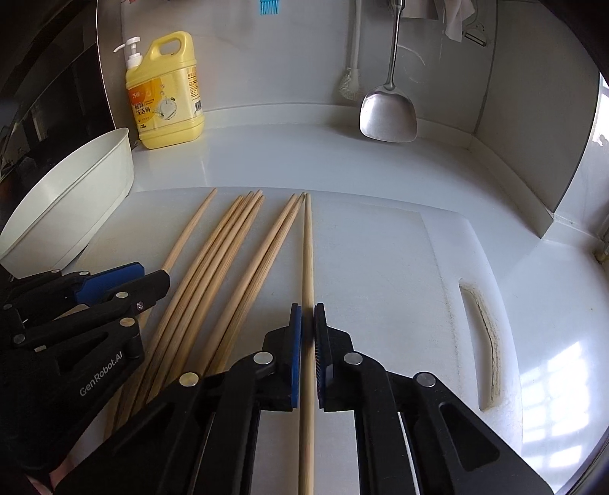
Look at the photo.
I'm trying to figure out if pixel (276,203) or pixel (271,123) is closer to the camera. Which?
pixel (276,203)
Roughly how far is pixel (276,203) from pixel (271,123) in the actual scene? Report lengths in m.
0.280
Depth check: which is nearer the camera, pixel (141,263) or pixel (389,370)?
pixel (389,370)
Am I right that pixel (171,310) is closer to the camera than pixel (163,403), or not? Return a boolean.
false
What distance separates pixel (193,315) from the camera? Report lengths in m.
0.126
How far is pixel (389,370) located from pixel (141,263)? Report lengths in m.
0.192
